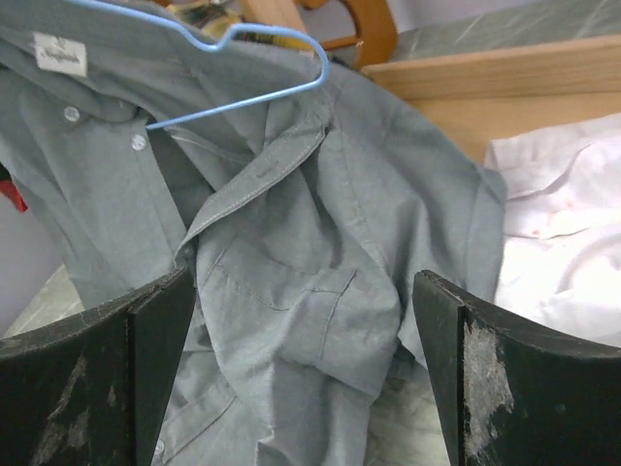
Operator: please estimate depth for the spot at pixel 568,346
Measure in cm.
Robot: 7 cm
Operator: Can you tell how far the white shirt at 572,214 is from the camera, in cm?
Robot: 25 cm
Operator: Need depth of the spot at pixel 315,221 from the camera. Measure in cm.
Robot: 30 cm
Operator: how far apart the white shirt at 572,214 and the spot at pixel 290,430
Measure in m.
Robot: 0.22 m
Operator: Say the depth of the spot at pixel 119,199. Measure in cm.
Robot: 31 cm
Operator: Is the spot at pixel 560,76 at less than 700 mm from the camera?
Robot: yes
